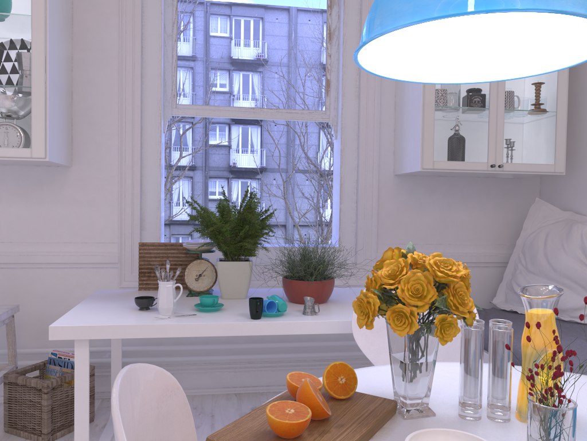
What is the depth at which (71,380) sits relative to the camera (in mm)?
2393

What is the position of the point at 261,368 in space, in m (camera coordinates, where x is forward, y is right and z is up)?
(2.90, -0.18, -0.84)

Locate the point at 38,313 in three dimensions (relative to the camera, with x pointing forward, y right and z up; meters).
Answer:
(2.72, -1.36, -0.50)

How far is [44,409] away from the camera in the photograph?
7.19 ft

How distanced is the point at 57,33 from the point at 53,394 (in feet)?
5.52

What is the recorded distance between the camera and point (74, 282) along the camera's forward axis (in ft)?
9.00

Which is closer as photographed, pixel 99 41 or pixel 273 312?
pixel 273 312

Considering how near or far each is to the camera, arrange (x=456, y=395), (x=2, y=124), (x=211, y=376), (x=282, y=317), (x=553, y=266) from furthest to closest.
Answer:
(x=211, y=376) > (x=553, y=266) > (x=2, y=124) > (x=282, y=317) > (x=456, y=395)

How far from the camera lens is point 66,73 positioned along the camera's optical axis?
2.61 metres

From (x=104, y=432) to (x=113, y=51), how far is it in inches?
75.5

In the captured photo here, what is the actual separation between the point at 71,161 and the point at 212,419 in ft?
5.00

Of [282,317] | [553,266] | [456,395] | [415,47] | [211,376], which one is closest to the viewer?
[456,395]

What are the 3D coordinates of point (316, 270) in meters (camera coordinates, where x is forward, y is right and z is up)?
(2.22, 0.10, -0.22)

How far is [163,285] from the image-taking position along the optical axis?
6.43 feet

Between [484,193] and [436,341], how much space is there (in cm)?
226

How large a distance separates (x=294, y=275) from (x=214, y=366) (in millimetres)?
949

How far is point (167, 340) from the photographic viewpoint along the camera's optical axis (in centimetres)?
283

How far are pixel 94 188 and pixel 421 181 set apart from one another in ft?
6.09

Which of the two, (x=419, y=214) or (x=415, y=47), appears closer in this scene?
(x=415, y=47)

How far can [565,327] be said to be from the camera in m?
2.47

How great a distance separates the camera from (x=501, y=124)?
2.66 meters

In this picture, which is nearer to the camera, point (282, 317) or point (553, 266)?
point (282, 317)

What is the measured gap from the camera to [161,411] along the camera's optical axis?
768 millimetres
